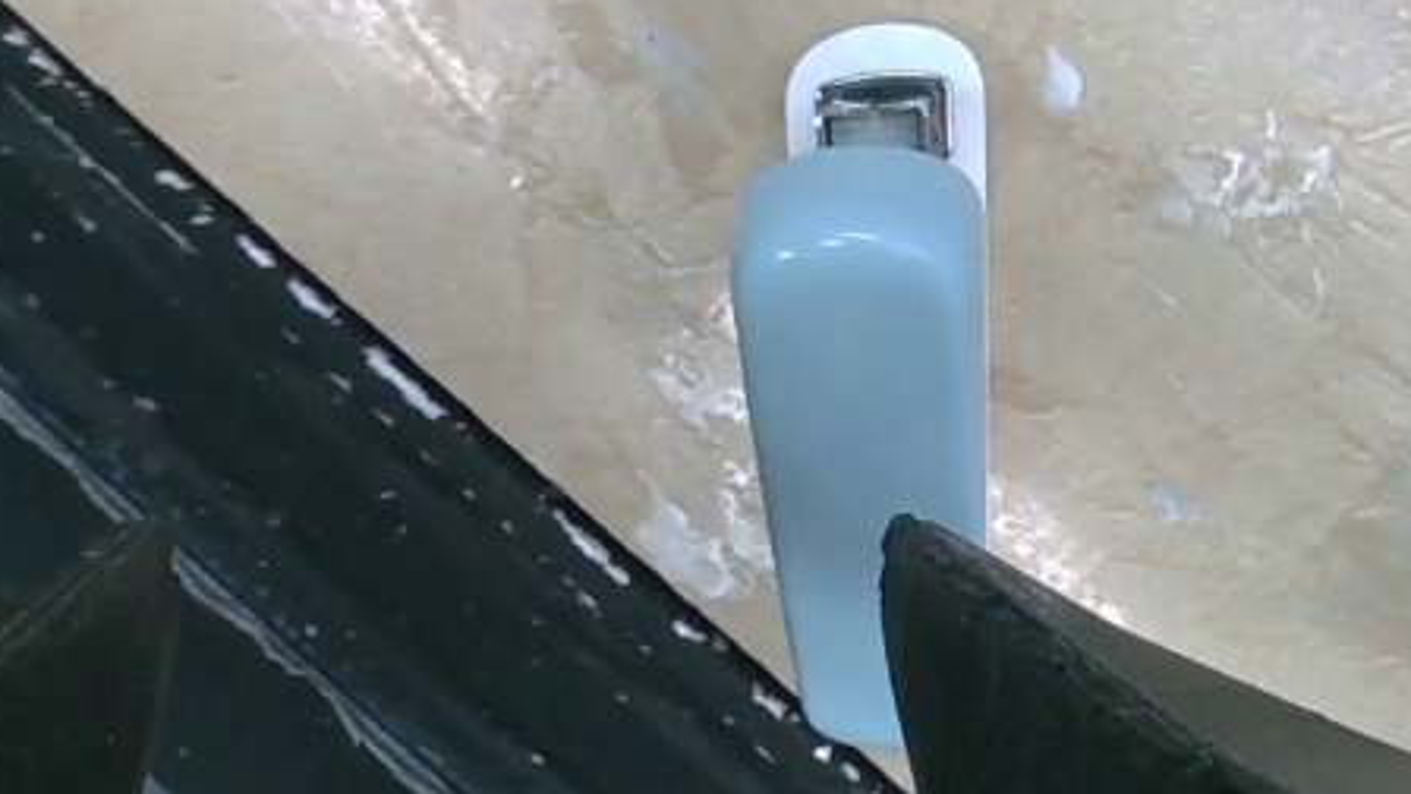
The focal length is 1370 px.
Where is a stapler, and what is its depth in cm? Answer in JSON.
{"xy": [867, 417], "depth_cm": 16.0}
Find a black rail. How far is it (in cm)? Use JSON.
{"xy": [118, 338], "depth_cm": 26.7}
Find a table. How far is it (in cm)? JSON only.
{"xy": [1377, 244], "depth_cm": 20.1}
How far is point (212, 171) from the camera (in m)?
0.255
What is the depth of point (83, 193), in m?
0.260
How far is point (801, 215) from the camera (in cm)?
15.1
